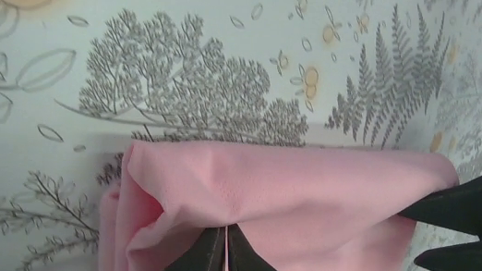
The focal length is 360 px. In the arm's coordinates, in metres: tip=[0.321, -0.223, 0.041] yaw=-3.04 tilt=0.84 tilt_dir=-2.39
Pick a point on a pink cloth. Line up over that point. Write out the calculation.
Pink cloth: pixel (315, 210)
Spot straight below the gripper: (184, 207)
Gap right in the picture ≈ 0.045 m
Gap up in the picture ≈ -0.001 m
Picture right, in the arm's axes = (cos(yaw), sin(yaw)) = (cos(-3.04), sin(-3.04)) = (-0.995, -0.101)
Picture up, in the arm's axes = (-sin(yaw), cos(yaw)) = (0.101, -0.995)
Move = gap right × picture right + gap up × picture up = 0.045 × (-0.995, -0.101) + (-0.001) × (0.101, -0.995) = (-0.045, -0.004) m
Goal = tip + move = (0.321, -0.223) + (-0.045, -0.004) = (0.276, -0.227) m
Length of the move = √((-0.045)² + (-0.004)²) = 0.045 m
Lined up before the move (within 0.02 m)? 0.045 ≥ 0.02, so no
